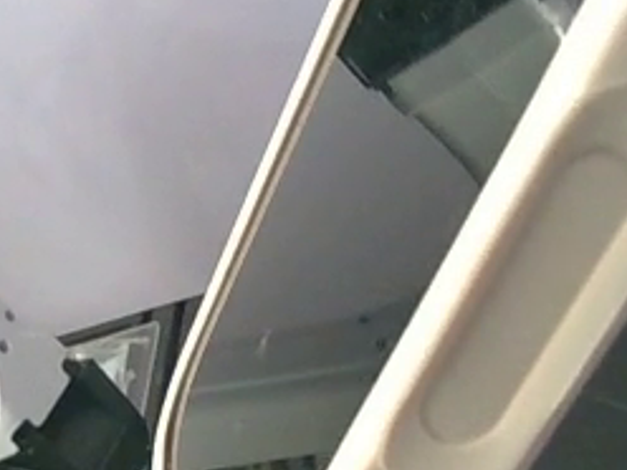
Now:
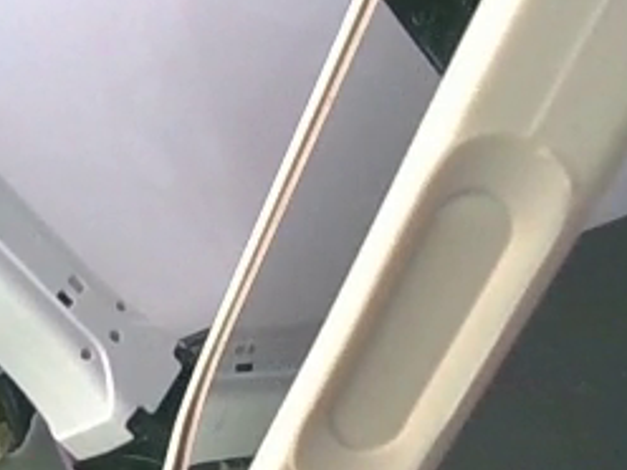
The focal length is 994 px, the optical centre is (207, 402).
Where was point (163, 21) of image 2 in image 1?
[78, 13]
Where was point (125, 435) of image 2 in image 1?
[10, 448]
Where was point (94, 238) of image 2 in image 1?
out of view
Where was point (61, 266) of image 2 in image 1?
out of view
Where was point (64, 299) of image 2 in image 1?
out of view
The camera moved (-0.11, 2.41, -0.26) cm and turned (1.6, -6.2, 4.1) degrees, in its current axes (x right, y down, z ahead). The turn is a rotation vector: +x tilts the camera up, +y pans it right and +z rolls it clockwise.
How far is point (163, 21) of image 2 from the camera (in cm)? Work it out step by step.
Match in image 1: (78, 13)
Lens distortion: small
With the camera's turn undone = (78, 13) rotated by (-1.6, 6.2, -4.1) degrees = (161, 54)
Parallax in y = 54 − 21 = 33 px
Pixels from centre = 54 − 402 = -348 px
Depth = (focal length × move down − pixels from centre × move ahead) ÷ parallax = (994 × 2.41 − (-348) × (-0.26)) ÷ 33 = (2395.54 − 90.48) ÷ 33 = 2305.06 ÷ 33 = 69.9 cm
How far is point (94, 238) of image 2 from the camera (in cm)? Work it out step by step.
Match in image 1: out of view, so can't triangulate
Depth by eye ≈ 81.0 cm
